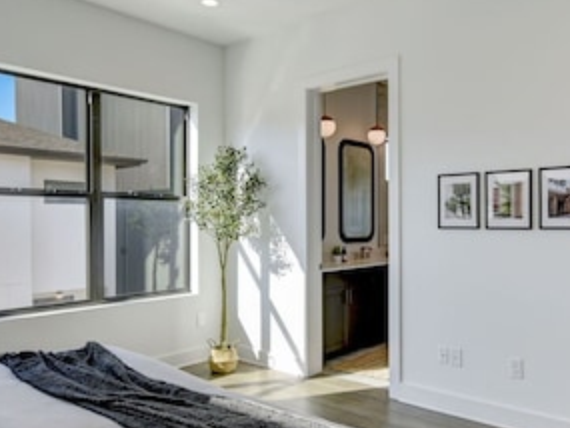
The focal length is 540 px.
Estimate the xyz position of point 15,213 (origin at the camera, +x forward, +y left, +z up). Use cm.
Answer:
(414, 192, 0)

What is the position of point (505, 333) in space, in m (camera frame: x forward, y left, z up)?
(3.28, -1.42, -0.76)

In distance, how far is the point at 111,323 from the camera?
4.45m

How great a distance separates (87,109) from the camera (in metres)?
4.46

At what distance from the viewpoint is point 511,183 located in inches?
128

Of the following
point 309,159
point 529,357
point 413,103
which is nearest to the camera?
point 529,357

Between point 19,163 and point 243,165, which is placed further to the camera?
point 243,165

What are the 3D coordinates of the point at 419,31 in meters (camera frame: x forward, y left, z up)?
(3.74, -0.97, 1.29)

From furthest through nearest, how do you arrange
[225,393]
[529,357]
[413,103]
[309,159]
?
[309,159]
[413,103]
[529,357]
[225,393]

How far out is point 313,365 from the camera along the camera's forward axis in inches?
179

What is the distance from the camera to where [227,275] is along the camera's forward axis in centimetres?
520

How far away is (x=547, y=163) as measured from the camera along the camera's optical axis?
3101mm

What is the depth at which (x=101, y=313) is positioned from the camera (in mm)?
4394

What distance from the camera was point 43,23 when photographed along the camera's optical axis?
13.6 feet

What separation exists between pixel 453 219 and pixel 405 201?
41cm

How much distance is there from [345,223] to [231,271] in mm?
1310

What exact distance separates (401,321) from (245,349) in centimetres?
177

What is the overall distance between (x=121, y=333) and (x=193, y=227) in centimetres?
112

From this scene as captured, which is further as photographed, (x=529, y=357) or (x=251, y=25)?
(x=251, y=25)

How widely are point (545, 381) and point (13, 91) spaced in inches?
162

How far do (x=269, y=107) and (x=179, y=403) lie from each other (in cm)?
329

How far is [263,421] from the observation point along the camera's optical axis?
1805 millimetres

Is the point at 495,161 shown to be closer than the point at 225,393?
No
